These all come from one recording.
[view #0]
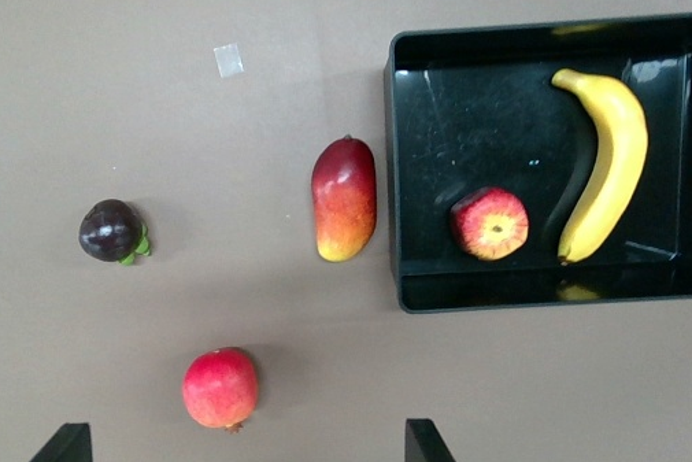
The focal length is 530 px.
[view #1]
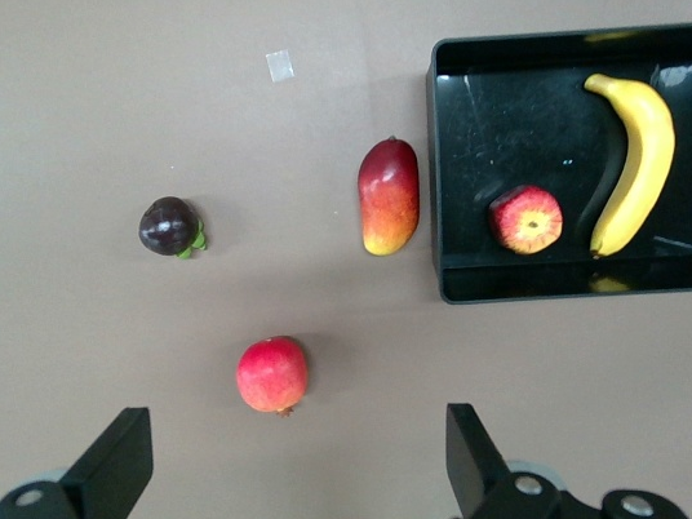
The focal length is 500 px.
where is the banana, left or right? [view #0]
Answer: right
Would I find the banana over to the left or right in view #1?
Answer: right
